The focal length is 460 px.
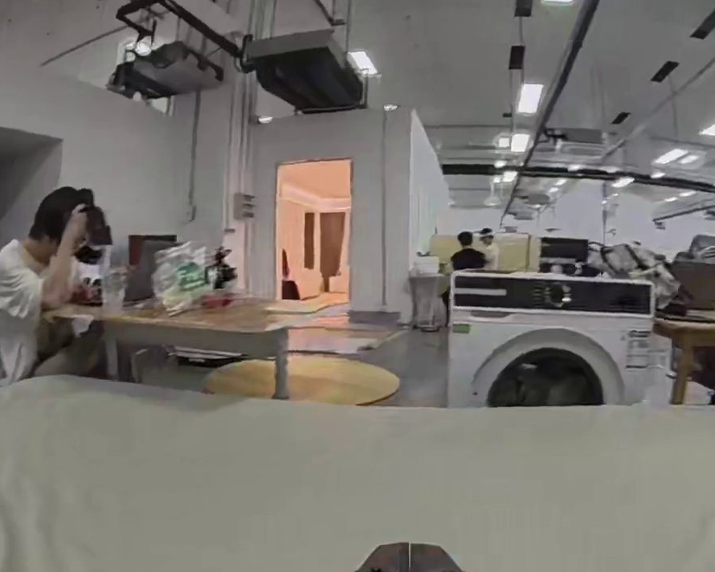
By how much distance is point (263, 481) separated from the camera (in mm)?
580

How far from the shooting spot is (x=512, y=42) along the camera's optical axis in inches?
269.38

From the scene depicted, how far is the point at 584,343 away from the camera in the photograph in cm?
114.5

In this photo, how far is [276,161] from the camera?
21.353 feet

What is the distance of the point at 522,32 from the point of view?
21.865ft

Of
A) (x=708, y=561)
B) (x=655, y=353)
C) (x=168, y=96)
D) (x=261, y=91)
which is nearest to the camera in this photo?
(x=708, y=561)

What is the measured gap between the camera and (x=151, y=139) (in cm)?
560.1

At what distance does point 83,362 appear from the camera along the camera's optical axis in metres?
1.524

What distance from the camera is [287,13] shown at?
6.221 metres

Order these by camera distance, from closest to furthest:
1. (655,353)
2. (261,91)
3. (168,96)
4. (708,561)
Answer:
1. (708,561)
2. (655,353)
3. (168,96)
4. (261,91)

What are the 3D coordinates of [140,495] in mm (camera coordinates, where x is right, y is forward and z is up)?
(-294, 519, -263)

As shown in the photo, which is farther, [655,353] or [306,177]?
[306,177]

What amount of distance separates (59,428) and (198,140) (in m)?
6.057

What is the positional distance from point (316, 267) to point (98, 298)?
5.315m

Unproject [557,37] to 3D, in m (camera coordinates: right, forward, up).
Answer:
(3.192, 6.542, 4.299)

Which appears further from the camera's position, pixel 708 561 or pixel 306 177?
pixel 306 177

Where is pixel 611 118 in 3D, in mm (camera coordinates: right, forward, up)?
(4485, 7167, 3202)

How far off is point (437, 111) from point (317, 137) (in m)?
2.512

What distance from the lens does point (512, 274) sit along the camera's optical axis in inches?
47.66

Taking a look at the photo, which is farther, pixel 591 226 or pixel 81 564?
pixel 591 226

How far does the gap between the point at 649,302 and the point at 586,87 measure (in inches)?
308.62

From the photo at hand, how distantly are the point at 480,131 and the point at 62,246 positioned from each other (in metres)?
7.424

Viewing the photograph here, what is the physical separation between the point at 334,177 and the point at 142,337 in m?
5.612
